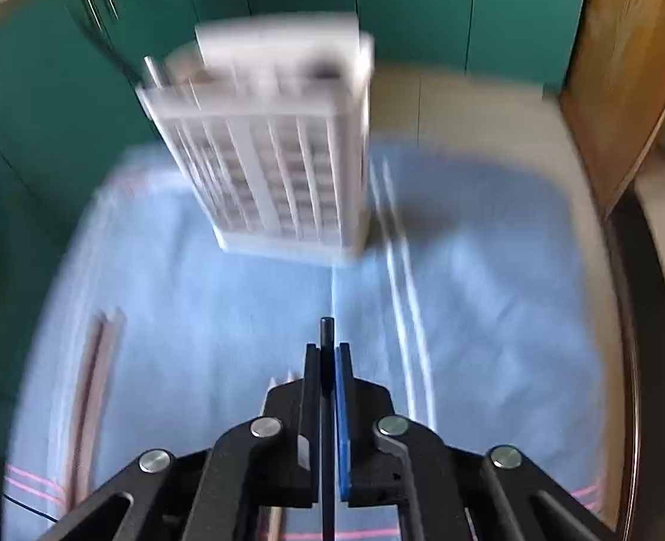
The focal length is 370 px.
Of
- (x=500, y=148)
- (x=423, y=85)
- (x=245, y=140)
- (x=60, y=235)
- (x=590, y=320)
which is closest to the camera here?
(x=245, y=140)

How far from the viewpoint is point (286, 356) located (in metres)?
0.271

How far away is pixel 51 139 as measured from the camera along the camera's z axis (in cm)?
52.0

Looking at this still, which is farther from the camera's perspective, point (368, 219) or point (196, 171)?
point (368, 219)

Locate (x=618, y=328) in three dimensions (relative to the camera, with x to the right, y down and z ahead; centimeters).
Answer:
(74.2, 15.4, 72.6)

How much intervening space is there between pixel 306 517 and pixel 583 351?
247 millimetres

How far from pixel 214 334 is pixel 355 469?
23.9 cm

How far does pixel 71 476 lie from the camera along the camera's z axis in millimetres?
219

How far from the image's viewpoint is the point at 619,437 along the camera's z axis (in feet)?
1.929

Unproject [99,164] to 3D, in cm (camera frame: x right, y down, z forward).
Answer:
(-51.8, -23.5, 67.0)

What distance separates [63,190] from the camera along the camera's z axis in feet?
1.907

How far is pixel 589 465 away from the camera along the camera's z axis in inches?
7.77

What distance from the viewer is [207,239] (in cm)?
33.5

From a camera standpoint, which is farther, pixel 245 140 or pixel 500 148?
pixel 500 148

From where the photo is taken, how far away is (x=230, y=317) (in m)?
0.292

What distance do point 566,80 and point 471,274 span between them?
1.396 meters

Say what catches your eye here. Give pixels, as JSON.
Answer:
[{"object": "black chopstick", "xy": [328, 447]}]

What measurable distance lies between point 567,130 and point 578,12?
18.96 inches
